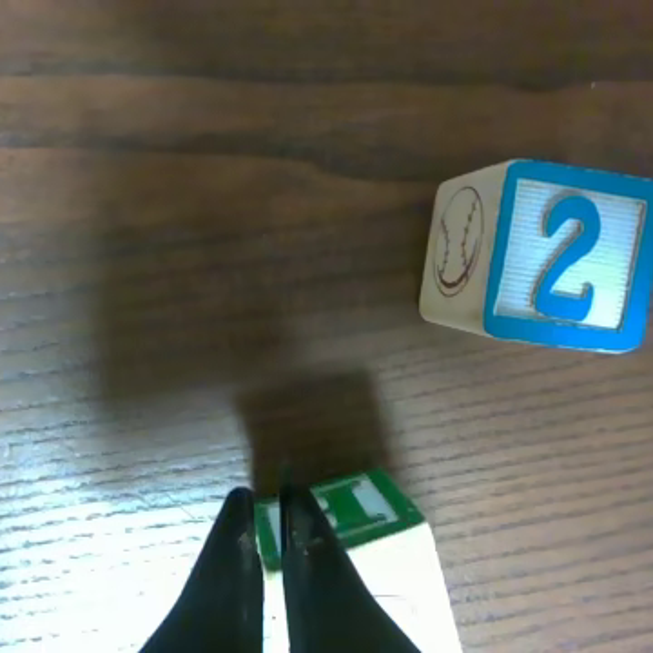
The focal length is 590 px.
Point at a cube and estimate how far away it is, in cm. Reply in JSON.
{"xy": [545, 227], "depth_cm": 9.7}
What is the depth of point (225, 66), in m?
0.12
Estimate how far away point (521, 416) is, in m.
0.13
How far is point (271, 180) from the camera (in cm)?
12.2
